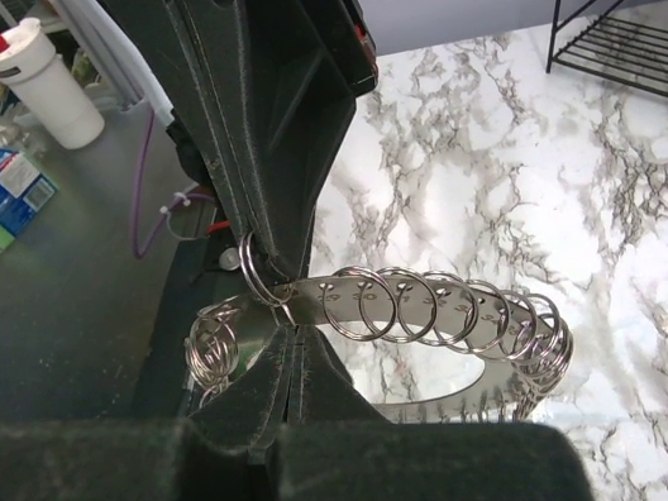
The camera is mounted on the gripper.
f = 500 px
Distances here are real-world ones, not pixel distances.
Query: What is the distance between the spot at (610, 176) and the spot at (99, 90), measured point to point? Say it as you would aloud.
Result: seventy-eight centimetres
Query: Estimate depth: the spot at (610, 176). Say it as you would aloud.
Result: forty-nine centimetres
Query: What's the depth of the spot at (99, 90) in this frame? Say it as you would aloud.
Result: eighty-four centimetres
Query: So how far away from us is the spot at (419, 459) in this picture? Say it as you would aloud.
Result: three centimetres
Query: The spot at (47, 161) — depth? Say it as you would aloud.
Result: seventy-six centimetres
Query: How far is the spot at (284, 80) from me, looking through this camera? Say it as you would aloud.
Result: sixteen centimetres
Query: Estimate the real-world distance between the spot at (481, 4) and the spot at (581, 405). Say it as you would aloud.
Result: fifty-three centimetres
